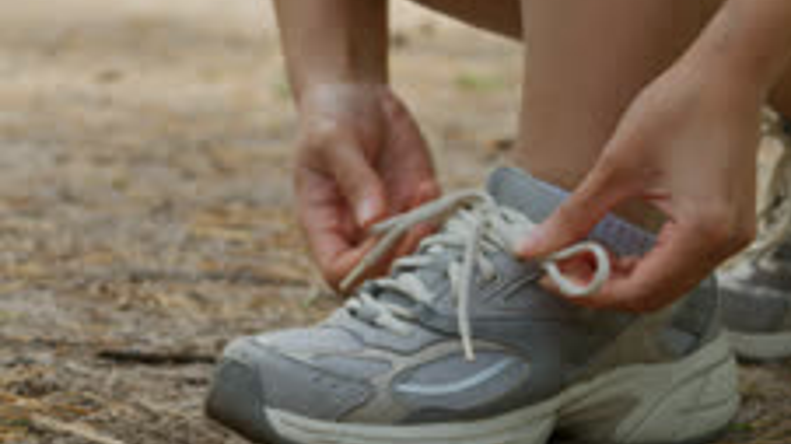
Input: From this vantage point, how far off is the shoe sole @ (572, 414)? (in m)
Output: 1.357 metres
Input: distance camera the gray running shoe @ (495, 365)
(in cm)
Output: 131.8 centimetres
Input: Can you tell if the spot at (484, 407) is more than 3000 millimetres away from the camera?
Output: no
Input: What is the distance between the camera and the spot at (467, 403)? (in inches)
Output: 51.6 inches
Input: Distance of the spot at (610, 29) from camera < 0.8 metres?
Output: no
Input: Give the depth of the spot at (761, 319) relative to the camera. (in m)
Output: 1.599 metres
